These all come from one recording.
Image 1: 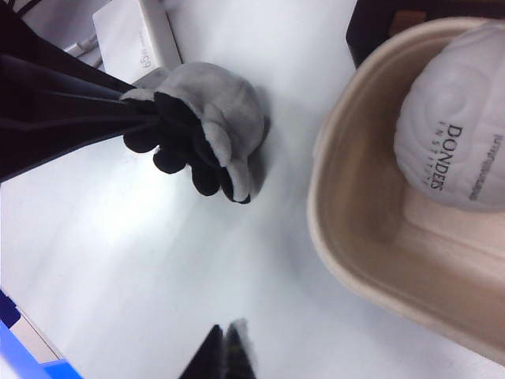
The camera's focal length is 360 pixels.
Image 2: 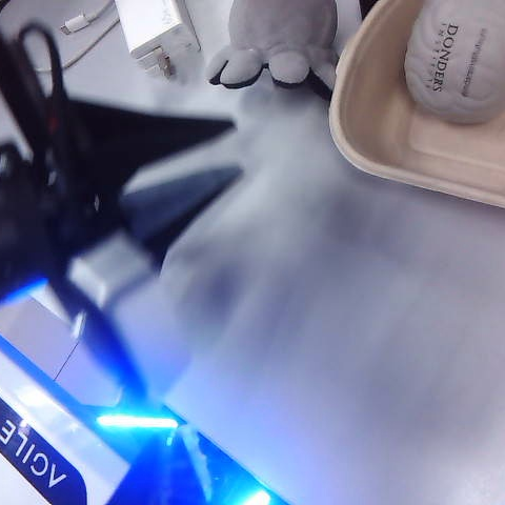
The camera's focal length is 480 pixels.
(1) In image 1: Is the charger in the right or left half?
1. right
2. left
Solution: 2
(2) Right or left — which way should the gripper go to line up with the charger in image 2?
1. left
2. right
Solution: 1
